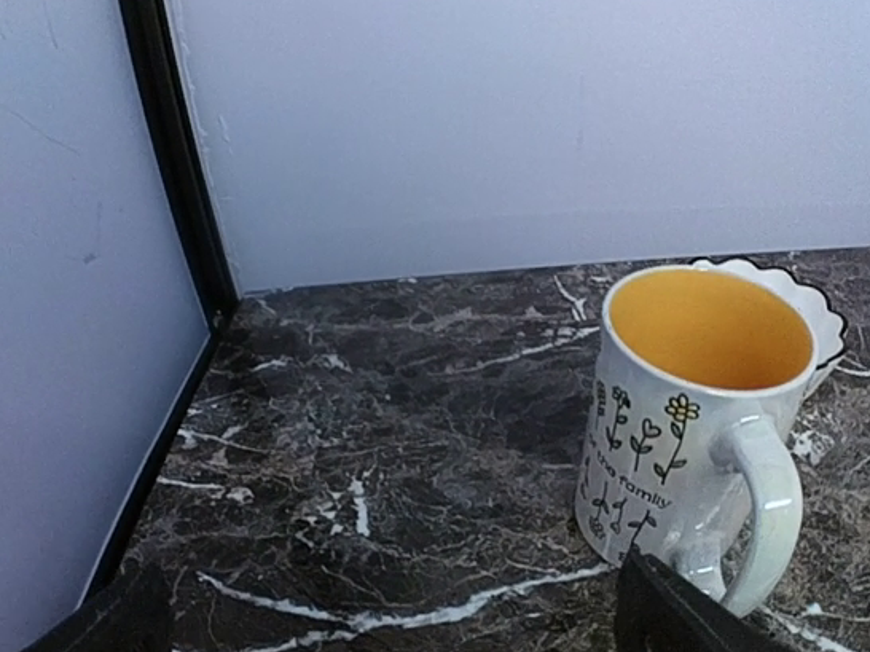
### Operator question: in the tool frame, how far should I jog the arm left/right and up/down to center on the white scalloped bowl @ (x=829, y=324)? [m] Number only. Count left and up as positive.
[-0.294, -0.035]

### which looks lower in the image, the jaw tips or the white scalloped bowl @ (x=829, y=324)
the jaw tips

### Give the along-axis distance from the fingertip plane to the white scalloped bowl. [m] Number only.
0.191

